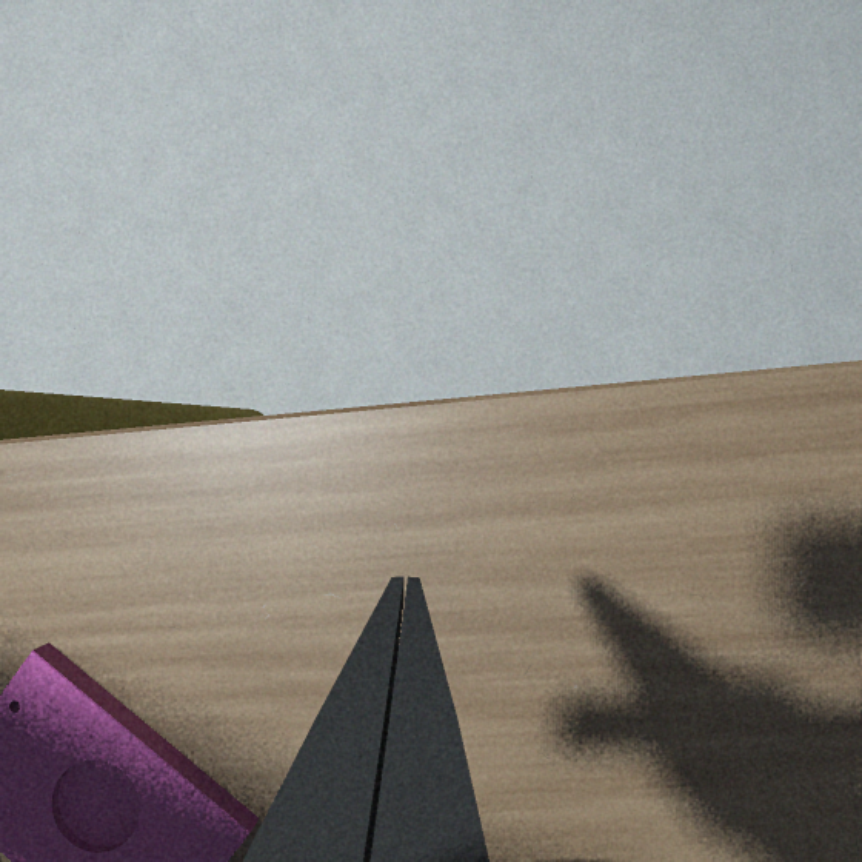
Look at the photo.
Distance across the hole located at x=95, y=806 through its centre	4 centimeters
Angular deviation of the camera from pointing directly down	6°
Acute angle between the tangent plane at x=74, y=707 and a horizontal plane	0°
